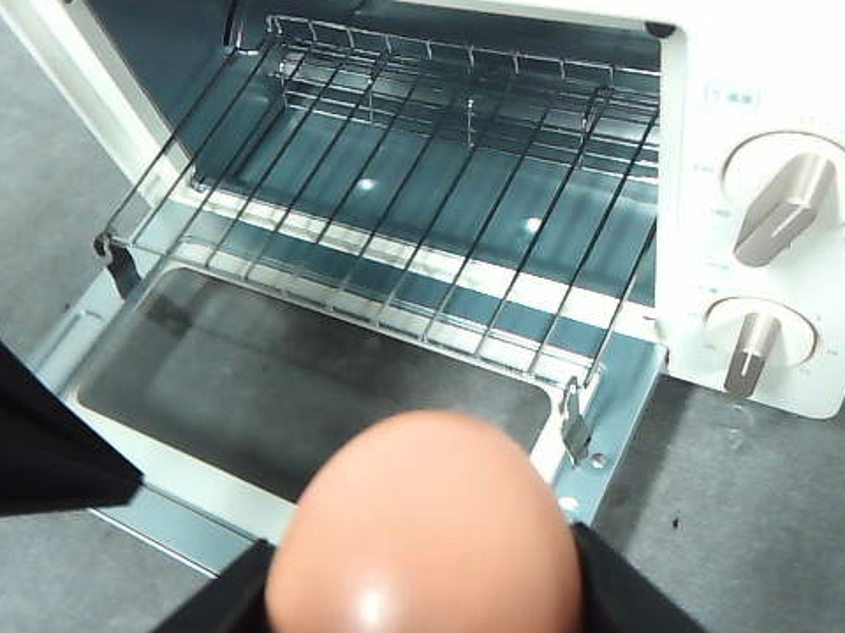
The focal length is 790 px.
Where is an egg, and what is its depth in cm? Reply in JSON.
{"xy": [425, 579], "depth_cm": 8.9}
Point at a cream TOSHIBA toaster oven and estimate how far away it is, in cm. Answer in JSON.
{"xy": [499, 185], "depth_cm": 42.0}
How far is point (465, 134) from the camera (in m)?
0.442
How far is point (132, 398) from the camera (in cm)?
43.2
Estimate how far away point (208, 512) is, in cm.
38.4
